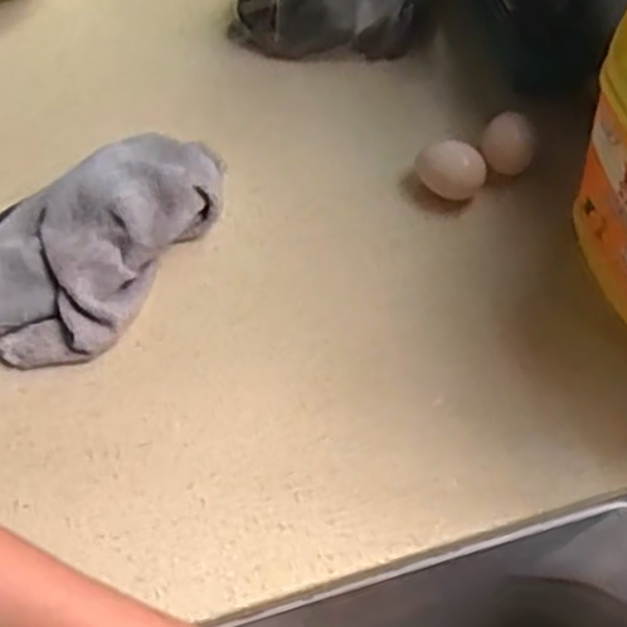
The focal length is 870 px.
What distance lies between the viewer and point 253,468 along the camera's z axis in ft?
1.87

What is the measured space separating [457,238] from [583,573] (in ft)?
0.86

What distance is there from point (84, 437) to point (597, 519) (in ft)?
1.12

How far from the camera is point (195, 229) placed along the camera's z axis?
66.5cm

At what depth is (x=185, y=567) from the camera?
1.748 feet

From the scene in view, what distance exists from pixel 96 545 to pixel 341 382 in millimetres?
191

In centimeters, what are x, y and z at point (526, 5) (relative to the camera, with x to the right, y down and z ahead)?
(16.9, -24.3, 68.3)

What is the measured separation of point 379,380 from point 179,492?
0.15 metres

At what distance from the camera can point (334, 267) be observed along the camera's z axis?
0.65 metres

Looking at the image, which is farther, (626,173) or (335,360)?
(335,360)

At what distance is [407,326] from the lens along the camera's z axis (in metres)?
0.62

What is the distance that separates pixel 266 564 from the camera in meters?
0.53

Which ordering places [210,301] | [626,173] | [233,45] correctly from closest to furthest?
1. [626,173]
2. [210,301]
3. [233,45]

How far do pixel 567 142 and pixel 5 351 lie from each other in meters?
0.45

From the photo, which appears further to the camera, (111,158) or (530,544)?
(111,158)

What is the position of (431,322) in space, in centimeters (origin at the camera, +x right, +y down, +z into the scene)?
(8.6, 0.7, 62.2)

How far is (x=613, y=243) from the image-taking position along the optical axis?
542 mm

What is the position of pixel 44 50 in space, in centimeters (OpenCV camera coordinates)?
(-25.8, -25.3, 86.4)

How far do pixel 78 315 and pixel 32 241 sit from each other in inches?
2.79

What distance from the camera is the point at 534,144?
0.66m

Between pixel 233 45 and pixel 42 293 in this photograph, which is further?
pixel 233 45

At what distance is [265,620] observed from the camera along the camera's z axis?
1.721 ft

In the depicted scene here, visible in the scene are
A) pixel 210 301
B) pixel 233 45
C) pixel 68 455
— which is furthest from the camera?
pixel 233 45
